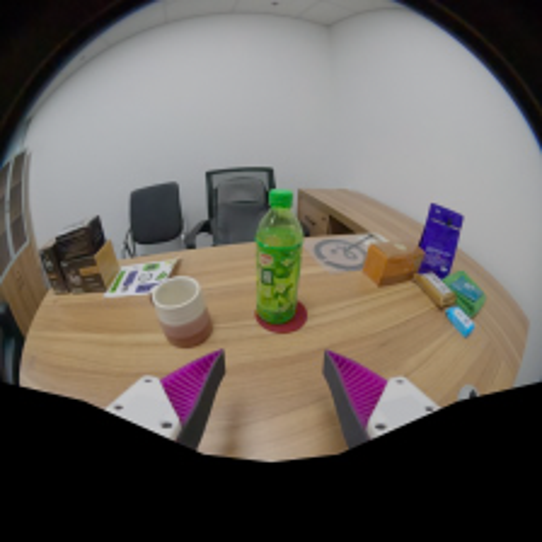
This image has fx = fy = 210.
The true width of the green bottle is 2.1 inches.
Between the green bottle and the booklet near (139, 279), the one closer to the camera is the green bottle.
